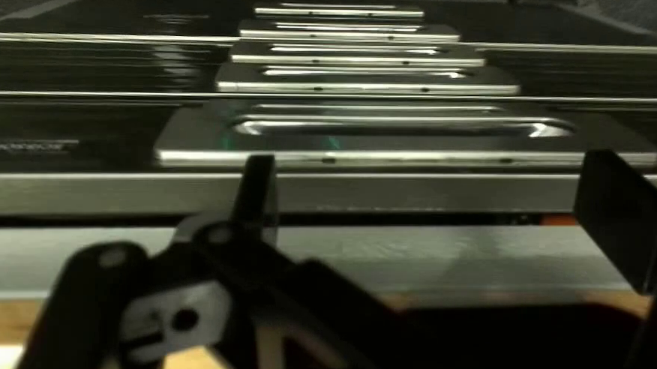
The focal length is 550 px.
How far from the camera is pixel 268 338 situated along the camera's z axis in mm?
94

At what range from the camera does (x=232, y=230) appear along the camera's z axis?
0.367ft

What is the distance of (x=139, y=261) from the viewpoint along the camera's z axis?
0.11 metres

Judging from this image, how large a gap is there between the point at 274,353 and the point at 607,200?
0.320 feet

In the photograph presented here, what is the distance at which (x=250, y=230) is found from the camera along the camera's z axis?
116mm

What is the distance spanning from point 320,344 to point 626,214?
0.299ft

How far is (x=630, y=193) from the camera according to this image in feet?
0.43

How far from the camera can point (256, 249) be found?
10.5 centimetres

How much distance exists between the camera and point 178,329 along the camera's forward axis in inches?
4.25

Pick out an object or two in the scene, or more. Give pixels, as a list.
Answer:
- silvery plate (388, 144)

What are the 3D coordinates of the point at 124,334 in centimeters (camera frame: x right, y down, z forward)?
(-3.5, 2.6, 9.7)

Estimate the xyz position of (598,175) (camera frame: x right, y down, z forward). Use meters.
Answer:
(0.073, -0.003, 0.146)

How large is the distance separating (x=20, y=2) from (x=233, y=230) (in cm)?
108.9

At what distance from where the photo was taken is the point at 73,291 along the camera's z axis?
0.10m
